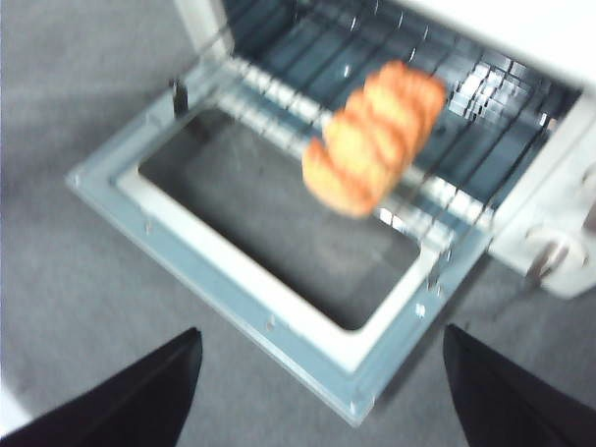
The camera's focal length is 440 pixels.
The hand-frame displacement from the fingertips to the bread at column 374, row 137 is three centimetres right, three centimetres up and sixteen centimetres forward.
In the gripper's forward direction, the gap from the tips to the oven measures twenty-three centimetres.
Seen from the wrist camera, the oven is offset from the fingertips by three centimetres left.
